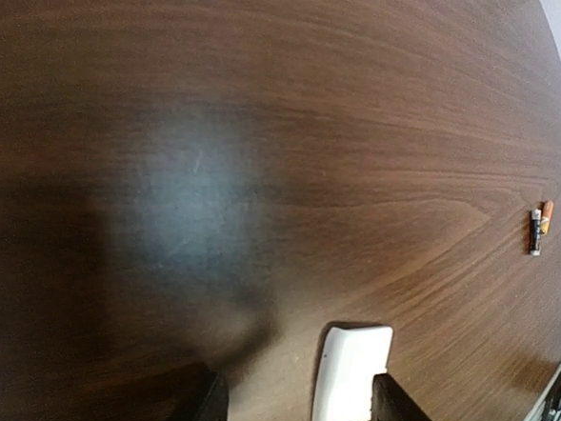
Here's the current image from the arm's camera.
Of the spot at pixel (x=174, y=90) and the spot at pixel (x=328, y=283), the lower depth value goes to the spot at pixel (x=174, y=90).
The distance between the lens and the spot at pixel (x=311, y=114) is 12.5 cm.
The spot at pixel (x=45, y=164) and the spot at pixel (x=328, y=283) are 11.1 cm apart.
